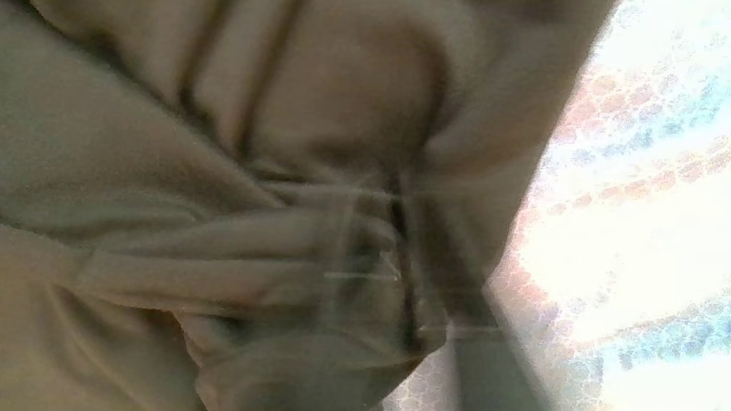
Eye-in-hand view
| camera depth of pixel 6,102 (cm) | 10 |
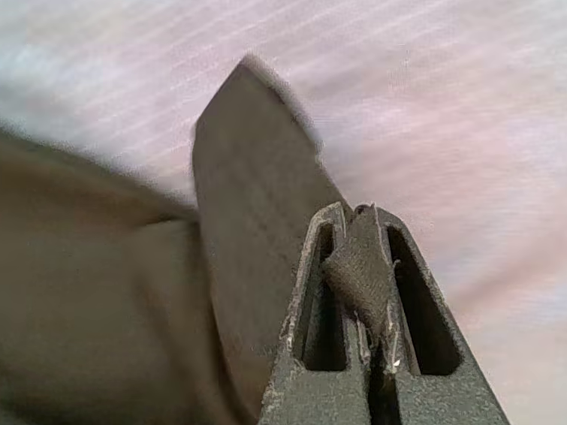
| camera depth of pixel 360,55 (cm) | 18 |
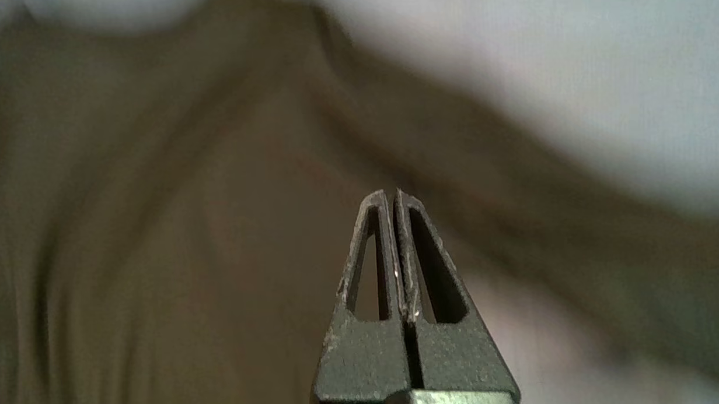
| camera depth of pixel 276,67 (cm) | 28 |
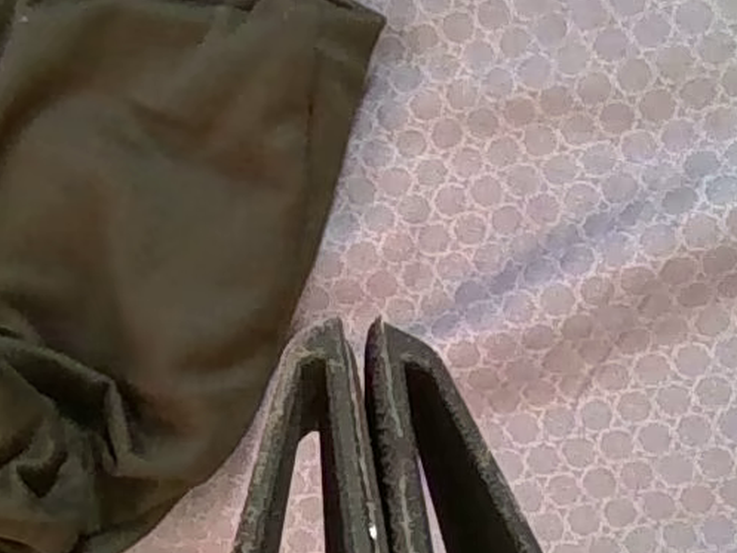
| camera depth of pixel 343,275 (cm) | 23 |
